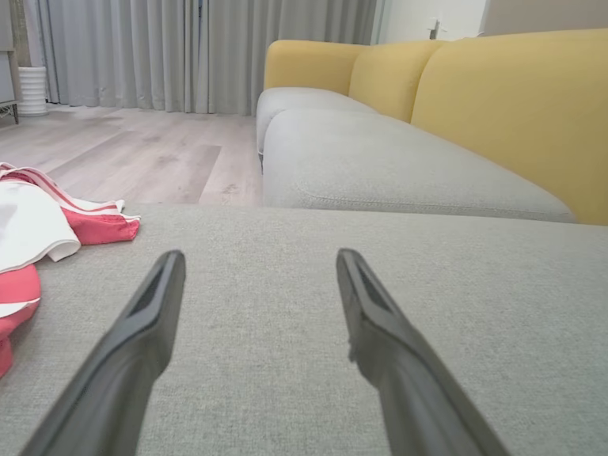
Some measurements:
pixel (58, 17) camera distance (cm):
319
sensor-to-pixel (169, 126) distance (cm):
287
pixel (336, 329) depth estimate (cm):
27
depth reading for pixel (240, 33) (cm):
346
distant one of pixel (123, 156), pixel (5, 85):
pixel (5, 85)
true distance pixel (336, 329) to pixel (169, 126) (cm):
293
d(pixel (351, 134), pixel (123, 156)) (cm):
144
